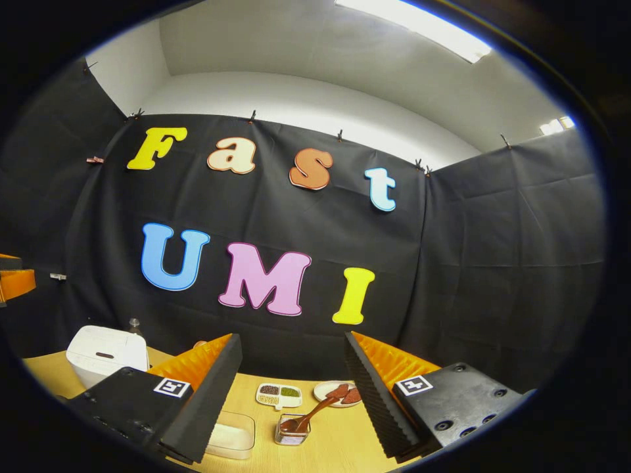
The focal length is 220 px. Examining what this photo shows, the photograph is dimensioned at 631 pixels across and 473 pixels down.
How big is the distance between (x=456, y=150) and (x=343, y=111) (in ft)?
4.457

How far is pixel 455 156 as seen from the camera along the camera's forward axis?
5.634 feet

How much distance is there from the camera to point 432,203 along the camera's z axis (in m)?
1.132

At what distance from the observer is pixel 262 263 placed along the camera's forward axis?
0.872m

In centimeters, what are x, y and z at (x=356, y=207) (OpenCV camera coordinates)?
(20.9, -16.6, 104.3)

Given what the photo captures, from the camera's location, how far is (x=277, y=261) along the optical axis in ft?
2.911

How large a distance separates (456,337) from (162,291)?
134.1 centimetres

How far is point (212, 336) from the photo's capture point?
0.746 metres

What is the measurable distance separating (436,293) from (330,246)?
0.612 meters

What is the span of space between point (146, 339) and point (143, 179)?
2.953 ft

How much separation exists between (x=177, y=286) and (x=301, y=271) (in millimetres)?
562

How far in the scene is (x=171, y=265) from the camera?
2.506ft

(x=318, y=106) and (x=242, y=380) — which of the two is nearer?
(x=242, y=380)

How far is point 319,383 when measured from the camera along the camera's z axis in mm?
639

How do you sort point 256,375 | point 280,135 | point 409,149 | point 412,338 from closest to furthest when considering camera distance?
point 256,375, point 412,338, point 280,135, point 409,149

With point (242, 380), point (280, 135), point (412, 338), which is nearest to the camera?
point (242, 380)

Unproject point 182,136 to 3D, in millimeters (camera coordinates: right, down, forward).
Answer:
(-695, -628, 850)

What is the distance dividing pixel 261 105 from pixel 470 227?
1.542 metres

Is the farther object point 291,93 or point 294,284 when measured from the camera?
point 291,93

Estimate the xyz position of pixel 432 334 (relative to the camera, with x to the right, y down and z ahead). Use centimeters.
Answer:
(58.2, 52.2, 80.8)

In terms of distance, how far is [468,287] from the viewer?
75.2cm

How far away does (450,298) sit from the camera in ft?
2.684

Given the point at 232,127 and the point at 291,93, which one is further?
the point at 291,93
